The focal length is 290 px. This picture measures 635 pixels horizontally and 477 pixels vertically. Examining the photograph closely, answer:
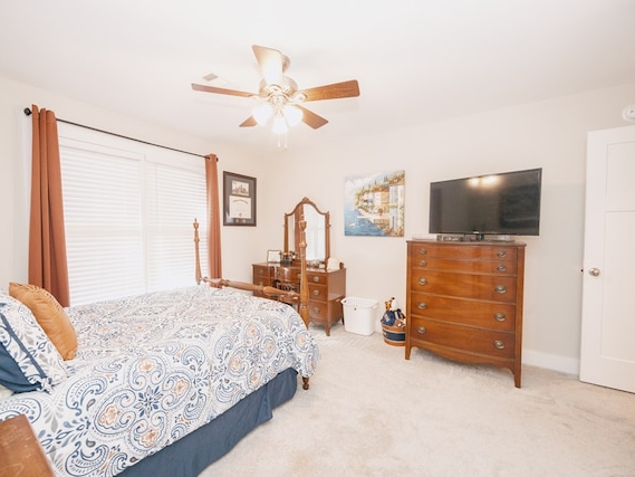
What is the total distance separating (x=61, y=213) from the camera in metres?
2.44

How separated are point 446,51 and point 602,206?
1842 millimetres

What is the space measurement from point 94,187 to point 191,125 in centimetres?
119

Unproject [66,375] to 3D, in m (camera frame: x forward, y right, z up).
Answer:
(1.24, -1.09, -0.60)

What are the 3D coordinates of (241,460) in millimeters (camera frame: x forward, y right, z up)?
(1685, -443, -1287)

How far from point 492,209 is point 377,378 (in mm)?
1822

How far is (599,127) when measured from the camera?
8.55 feet

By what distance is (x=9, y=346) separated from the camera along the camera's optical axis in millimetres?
1099

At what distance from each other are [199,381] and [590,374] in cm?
314

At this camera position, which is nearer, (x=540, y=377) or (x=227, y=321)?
(x=227, y=321)

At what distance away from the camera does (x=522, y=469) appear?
1.66 meters

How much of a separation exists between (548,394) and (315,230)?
2.92 meters

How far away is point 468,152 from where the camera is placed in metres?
3.19

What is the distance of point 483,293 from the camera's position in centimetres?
259

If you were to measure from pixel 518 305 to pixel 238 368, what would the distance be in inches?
87.9

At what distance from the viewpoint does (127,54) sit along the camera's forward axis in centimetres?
196

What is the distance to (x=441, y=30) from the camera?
1.79 metres

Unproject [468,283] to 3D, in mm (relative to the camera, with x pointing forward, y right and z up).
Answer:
(2647, 1335, -397)

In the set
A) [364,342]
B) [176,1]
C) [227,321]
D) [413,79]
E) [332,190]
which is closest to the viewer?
[176,1]

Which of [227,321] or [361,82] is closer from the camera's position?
[227,321]

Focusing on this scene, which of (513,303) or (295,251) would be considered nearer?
(513,303)

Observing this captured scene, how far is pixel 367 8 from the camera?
159 cm

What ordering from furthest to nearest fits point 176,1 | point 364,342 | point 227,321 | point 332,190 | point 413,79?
point 332,190, point 364,342, point 413,79, point 227,321, point 176,1
